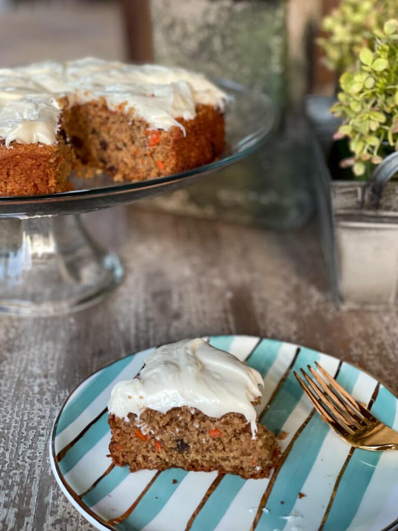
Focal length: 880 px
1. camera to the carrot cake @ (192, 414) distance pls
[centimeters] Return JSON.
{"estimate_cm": 49.3}
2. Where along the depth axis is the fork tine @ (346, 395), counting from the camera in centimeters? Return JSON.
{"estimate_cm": 53.5}
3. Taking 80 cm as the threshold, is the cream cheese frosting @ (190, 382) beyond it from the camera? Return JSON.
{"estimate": false}
